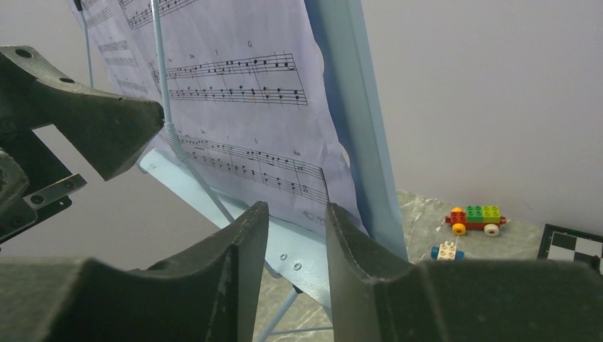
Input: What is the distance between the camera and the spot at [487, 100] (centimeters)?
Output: Around 56.7 centimeters.
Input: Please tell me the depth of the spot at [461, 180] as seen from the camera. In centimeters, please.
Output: Around 71.4 centimeters.
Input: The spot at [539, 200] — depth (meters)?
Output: Around 0.619 meters.
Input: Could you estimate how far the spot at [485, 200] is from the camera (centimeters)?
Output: Around 70.3 centimeters.
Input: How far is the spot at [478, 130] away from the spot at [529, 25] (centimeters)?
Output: Around 20.6 centimeters.
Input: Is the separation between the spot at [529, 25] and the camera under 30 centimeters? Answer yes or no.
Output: No.
